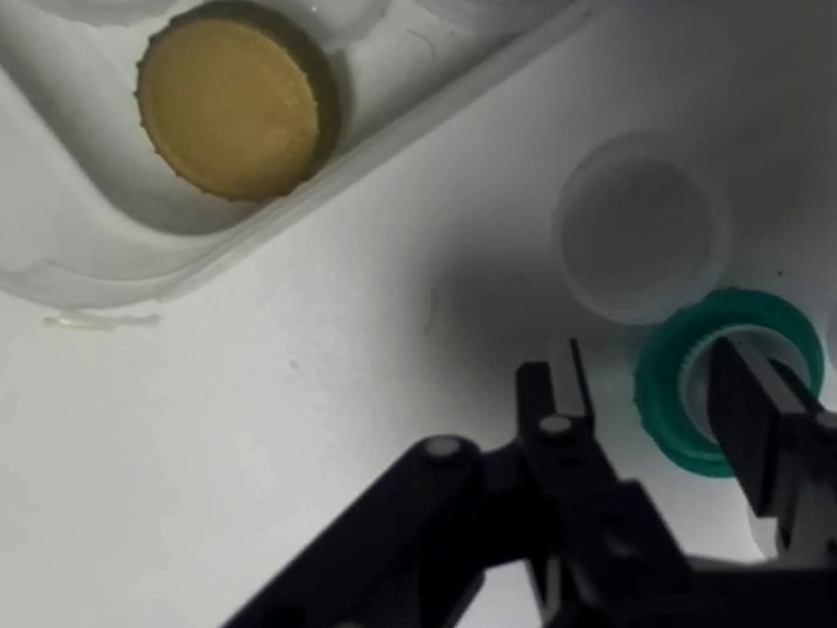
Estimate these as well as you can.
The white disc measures 41 millimeters across.
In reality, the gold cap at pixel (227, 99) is 39 millimeters wide.
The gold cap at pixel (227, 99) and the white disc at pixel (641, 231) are 94 millimeters apart.
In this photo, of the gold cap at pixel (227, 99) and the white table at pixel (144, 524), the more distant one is the white table.
